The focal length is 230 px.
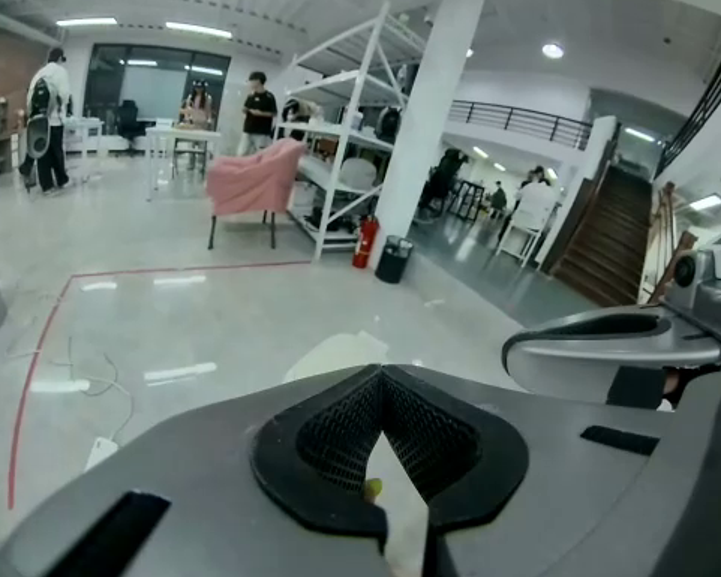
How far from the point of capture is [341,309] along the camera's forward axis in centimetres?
135.4

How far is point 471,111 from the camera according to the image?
17.997 feet

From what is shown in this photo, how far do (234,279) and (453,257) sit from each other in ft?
5.423

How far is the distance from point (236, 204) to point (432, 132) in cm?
151.2

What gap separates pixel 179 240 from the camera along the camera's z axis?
4.671 feet

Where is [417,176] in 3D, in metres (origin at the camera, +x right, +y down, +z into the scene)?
(0.425, -0.839, 1.528)

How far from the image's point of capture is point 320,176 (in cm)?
166.1

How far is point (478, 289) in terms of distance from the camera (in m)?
1.407

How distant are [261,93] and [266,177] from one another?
222.4cm

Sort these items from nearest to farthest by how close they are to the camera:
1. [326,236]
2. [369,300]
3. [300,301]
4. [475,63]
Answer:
[300,301] < [369,300] < [326,236] < [475,63]

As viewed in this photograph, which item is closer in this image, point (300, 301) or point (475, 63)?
point (300, 301)

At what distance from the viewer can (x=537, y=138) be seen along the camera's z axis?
172.41 inches

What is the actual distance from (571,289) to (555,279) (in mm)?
234

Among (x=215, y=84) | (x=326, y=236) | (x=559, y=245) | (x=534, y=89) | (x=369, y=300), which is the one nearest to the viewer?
(x=369, y=300)

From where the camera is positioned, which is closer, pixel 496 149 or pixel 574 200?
pixel 574 200

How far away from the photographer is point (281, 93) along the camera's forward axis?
12.889 feet

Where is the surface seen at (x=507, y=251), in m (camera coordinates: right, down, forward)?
(1.824, -0.426, 2.467)

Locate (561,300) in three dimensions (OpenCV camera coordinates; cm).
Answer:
(183.1, 17.1, 166.3)

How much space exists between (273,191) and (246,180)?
0.677 ft

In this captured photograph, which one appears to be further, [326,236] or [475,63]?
[475,63]

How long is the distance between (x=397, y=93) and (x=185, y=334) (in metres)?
1.964

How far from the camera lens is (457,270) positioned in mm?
1599

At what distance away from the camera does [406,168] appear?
4.869 ft
